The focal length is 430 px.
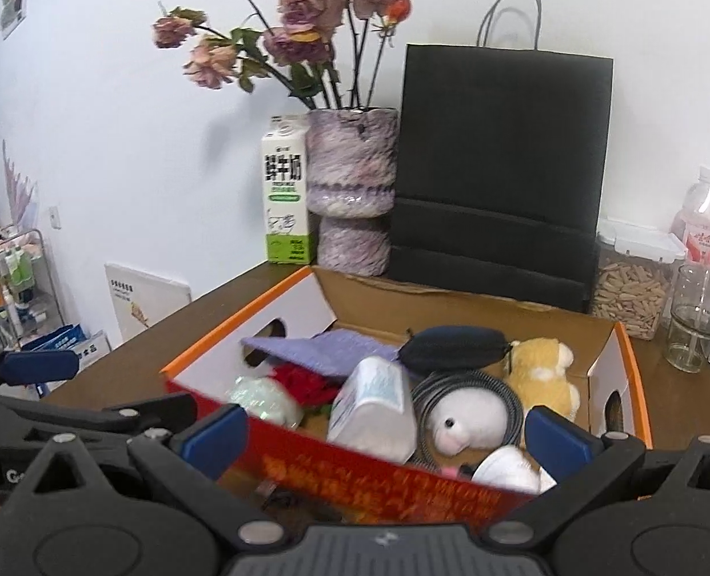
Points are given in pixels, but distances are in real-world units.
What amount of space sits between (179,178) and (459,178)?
66.6 cm

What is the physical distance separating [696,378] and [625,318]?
122mm

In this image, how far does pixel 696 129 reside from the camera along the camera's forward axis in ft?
1.32

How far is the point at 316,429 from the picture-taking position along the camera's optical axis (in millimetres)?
338

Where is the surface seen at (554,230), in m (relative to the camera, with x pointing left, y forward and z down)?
(-0.229, 0.451, -0.068)

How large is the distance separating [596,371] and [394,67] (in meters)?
0.50

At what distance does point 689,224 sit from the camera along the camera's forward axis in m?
0.41

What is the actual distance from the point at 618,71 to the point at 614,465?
0.57 meters

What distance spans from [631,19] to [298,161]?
52.6 centimetres

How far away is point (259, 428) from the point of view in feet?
0.82

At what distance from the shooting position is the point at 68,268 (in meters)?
1.35

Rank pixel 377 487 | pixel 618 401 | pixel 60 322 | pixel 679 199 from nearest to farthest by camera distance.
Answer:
pixel 377 487, pixel 618 401, pixel 679 199, pixel 60 322

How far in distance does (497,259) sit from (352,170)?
0.713 feet

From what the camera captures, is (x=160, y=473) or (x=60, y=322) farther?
(x=60, y=322)

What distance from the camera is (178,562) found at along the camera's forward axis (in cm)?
4.5

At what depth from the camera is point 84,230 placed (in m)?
1.20

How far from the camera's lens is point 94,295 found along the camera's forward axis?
1308 millimetres

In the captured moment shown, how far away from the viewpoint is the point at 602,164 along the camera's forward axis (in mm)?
390

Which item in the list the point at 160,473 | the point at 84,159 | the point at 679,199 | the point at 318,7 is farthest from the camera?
the point at 84,159

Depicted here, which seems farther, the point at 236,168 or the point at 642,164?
the point at 236,168

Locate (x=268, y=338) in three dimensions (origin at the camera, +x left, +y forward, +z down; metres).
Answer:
(0.074, 0.356, 0.043)

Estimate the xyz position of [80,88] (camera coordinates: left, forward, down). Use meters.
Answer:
(0.836, 0.980, -0.604)

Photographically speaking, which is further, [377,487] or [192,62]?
[192,62]
